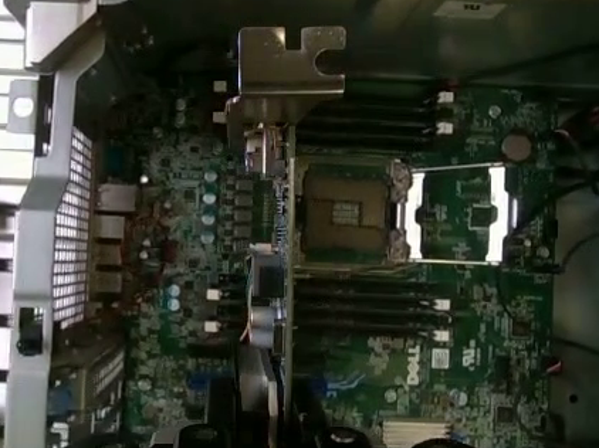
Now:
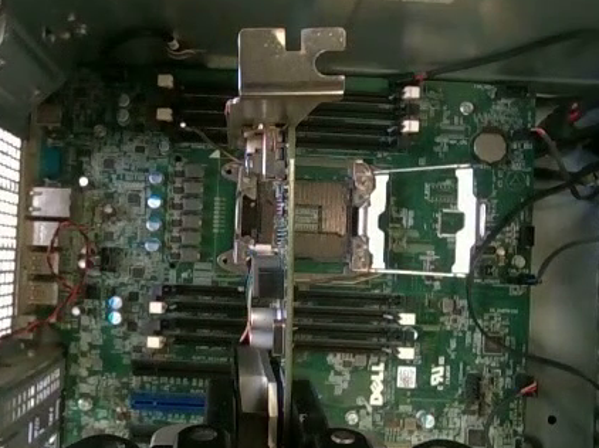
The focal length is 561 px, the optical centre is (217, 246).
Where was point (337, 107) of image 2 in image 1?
[375, 110]
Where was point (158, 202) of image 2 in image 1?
[212, 198]
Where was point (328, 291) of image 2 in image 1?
[367, 280]
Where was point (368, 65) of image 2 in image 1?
[406, 72]
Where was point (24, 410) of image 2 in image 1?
[103, 385]
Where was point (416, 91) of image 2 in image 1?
[450, 96]
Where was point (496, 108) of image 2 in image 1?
[521, 111]
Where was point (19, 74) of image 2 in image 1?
[102, 82]
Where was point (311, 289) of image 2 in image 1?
[352, 278]
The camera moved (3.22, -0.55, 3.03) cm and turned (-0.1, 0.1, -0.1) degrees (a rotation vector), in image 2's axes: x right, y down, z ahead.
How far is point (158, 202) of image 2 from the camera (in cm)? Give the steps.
Same point in image 1: (212, 198)
Lens distortion: small
With the camera's turn undone = (212, 198) rotated by (0.1, -0.1, 0.1) degrees = (211, 197)
Shift in x = 211 - 158 = 53 px
Pixels from centre = 211 - 217 = -6 px
Depth = (focal length × move right - pixels from centre × move ahead) / shift = (561 × 3.22 - (-6) × 3.03) / 53 = (1806.42 - (-18.18)) / 53 = 1824.6 / 53 = 34.4 cm
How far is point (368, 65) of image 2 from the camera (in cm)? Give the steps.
Same point in image 1: (406, 72)
Lens distortion: small
With the camera's turn undone = (406, 72) rotated by (0.1, -0.1, 0.1) degrees = (405, 71)
Shift in x = 405 - 368 = 37 px
Pixels from centre = 405 - 217 = 188 px
Depth = (focal length × move right - pixels from centre × move ahead) / shift = (561 × 3.22 - 188 × 3.03) / 37 = (1806.42 - 569.64) / 37 = 1236.78 / 37 = 33.4 cm
